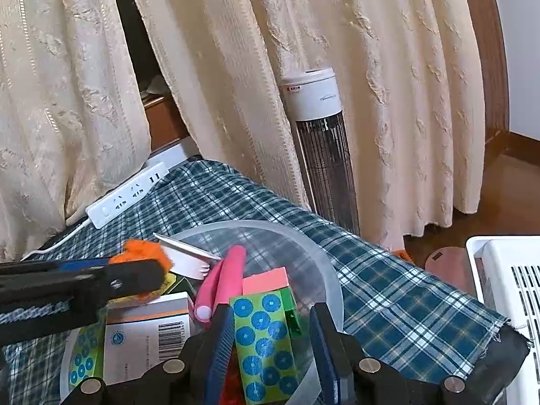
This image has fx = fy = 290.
Determine the distance from the dotted block @ 263,339 to the white power strip @ 133,189. Reply in plain English.
Just about 466 mm.
What gripper opening do I need for the dotted block @ 263,339? Reply in plain English.
Something like 28 mm.
How far back from the lens is the dotted block @ 263,339? Reply in plain English.
Roughly 142 mm.
